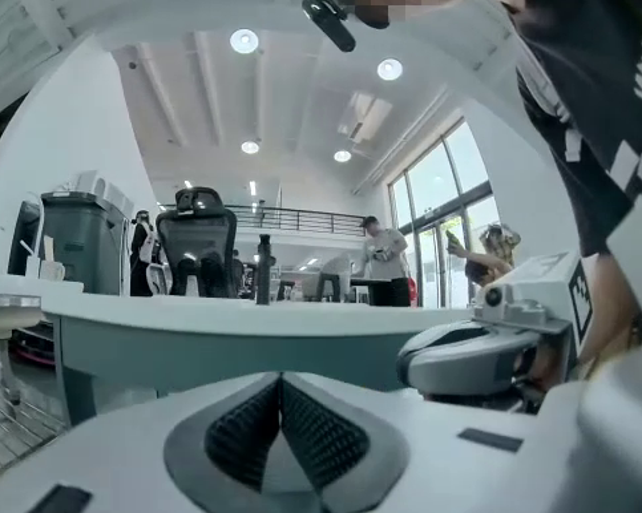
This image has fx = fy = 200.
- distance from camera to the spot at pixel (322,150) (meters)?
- That's 6.792 m.
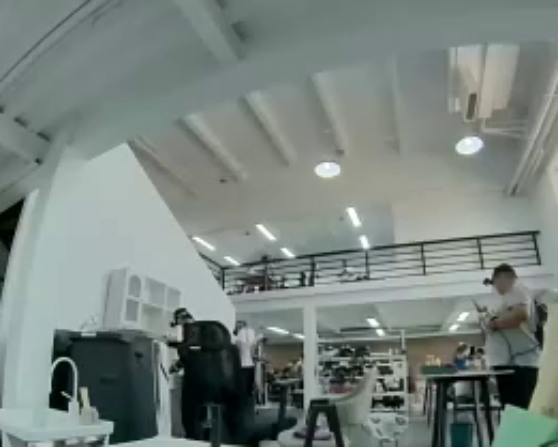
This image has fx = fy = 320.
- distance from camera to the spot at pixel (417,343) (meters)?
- That's 6.130 m.
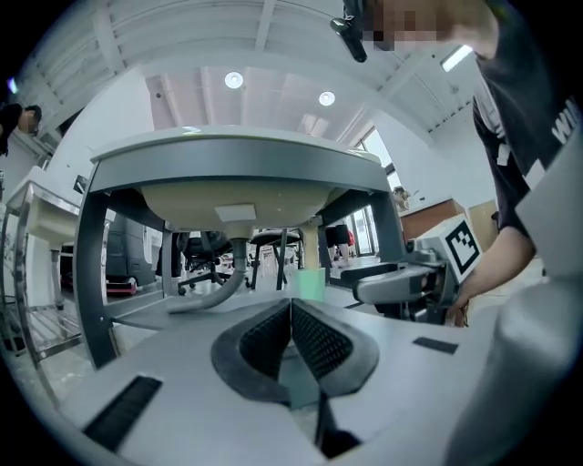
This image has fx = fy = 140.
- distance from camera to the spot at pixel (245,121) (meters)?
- That's 4.708 m.
